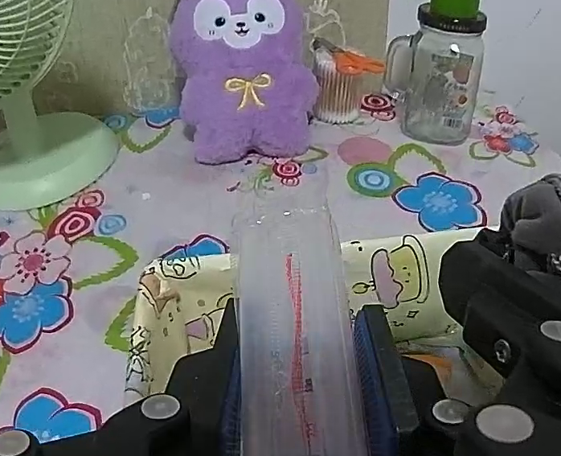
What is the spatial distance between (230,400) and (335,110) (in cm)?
48.2

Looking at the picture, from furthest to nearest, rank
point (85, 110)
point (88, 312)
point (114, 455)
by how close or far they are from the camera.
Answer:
point (85, 110), point (88, 312), point (114, 455)

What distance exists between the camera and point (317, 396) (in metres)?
0.093

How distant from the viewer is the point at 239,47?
0.444 m

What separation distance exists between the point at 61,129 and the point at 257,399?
493mm

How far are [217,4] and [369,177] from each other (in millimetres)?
226

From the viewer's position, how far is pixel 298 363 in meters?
0.097

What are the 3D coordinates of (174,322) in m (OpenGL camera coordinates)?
(-0.054, -0.048, -0.245)

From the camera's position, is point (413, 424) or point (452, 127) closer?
point (413, 424)

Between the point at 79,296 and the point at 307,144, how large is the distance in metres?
0.267

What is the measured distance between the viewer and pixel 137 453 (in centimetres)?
6.9

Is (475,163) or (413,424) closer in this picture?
(413,424)

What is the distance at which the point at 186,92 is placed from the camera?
0.465m

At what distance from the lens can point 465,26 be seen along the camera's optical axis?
42.3 centimetres

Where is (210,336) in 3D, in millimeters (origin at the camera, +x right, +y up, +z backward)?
(-38, -60, -265)

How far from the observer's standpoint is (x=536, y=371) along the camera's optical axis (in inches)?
2.72

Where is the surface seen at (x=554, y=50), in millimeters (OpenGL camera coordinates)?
(397, 251, -604)

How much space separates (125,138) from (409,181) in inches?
12.17

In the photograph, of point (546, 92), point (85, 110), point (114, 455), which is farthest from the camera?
point (546, 92)

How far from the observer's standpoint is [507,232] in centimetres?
11.0

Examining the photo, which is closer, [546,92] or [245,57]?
[245,57]

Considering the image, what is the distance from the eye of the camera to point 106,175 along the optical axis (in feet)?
1.549

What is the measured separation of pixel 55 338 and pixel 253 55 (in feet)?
0.995
